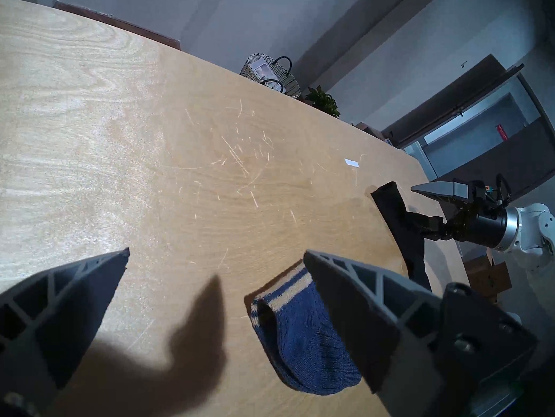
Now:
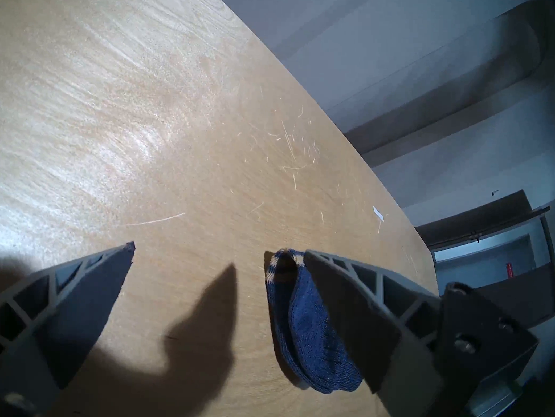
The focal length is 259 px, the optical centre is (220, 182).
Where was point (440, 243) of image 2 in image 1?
[424, 128]
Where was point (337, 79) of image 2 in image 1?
[274, 7]
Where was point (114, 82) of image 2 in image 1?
[31, 233]
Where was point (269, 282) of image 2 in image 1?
[256, 326]
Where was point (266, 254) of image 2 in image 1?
[246, 299]
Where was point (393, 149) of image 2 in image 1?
[353, 56]
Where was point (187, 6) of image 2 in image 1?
[71, 66]
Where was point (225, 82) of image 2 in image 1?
[145, 137]
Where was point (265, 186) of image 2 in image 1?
[225, 229]
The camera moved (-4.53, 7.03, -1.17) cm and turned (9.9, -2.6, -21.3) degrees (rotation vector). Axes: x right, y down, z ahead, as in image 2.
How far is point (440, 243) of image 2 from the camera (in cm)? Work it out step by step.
Same point in image 1: (424, 128)
Lens distortion: too large to triangulate
Depth by eye ≈ 320.6 cm
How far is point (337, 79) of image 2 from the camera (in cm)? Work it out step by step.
Same point in image 1: (274, 7)
Lens distortion: too large to triangulate
Depth by eye ≈ 154.6 cm
